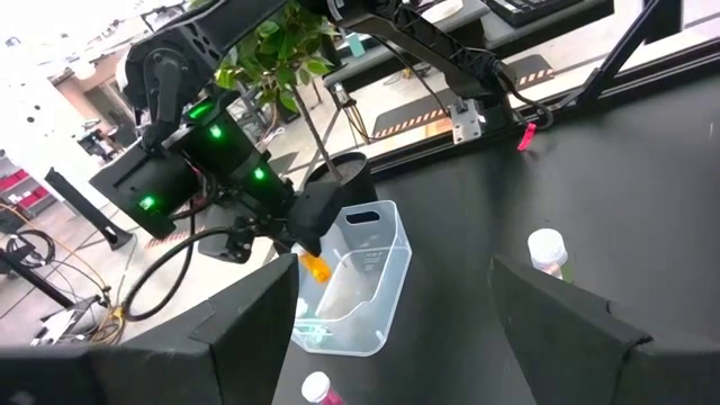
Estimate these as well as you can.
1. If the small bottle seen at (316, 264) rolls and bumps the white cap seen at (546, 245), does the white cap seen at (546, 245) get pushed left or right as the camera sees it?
Right
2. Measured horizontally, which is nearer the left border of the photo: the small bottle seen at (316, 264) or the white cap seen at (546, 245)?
The small bottle
